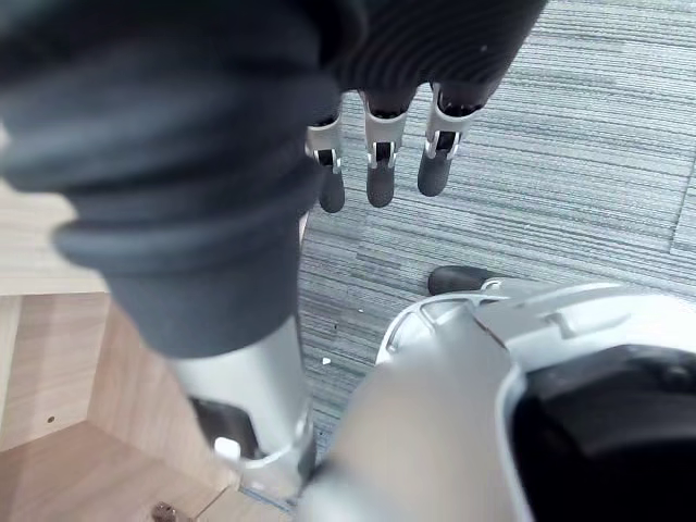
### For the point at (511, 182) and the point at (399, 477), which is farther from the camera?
The point at (511, 182)

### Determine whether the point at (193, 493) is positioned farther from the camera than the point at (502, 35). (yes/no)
Yes

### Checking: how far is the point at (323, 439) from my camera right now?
Approximately 63.3 cm

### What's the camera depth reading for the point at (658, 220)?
Approximately 49.1 cm

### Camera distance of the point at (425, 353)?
Approximately 8.5 cm

